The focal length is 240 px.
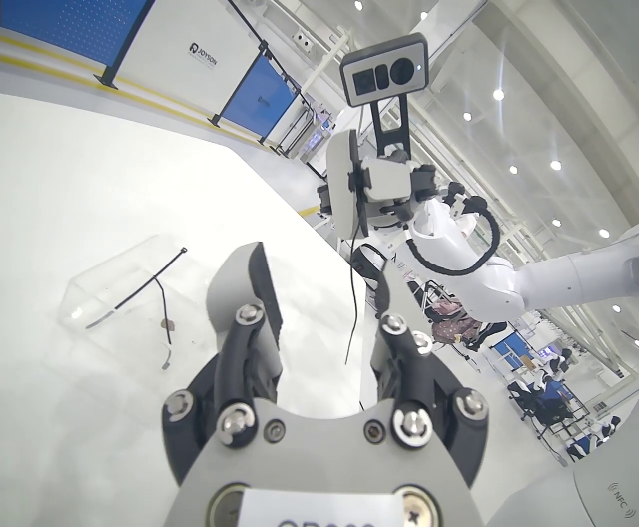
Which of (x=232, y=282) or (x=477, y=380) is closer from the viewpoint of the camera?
(x=232, y=282)

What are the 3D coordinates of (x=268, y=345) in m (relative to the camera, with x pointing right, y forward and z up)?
(-0.019, 0.082, -0.028)

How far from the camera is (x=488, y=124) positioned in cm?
421.4

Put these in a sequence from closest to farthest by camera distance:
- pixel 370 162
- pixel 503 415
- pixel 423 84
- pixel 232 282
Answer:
pixel 232 282, pixel 370 162, pixel 423 84, pixel 503 415

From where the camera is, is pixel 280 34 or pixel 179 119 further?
pixel 280 34

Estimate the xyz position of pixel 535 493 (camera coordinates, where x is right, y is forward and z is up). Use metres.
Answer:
(0.269, 0.263, -0.295)

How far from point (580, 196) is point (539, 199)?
0.649 meters

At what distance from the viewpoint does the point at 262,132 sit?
3.847m

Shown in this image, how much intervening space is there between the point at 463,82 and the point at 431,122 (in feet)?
2.685

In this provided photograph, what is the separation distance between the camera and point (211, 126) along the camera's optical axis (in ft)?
9.590

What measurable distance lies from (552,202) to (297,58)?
18.013 feet

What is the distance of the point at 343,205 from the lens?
0.424 feet

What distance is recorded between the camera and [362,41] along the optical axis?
4.290 metres

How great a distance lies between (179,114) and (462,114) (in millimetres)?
4807

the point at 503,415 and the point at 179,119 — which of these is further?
the point at 503,415

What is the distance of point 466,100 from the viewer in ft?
13.807

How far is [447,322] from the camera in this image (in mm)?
1922

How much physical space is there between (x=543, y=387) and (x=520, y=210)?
3344 millimetres

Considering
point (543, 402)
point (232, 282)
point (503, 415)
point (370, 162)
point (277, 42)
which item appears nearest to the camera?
point (232, 282)

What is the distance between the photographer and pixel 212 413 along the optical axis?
0.219ft

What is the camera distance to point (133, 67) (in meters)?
1.786

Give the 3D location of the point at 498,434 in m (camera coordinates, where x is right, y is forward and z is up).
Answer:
(1.897, 2.437, -1.873)

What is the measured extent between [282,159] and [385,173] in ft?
16.124
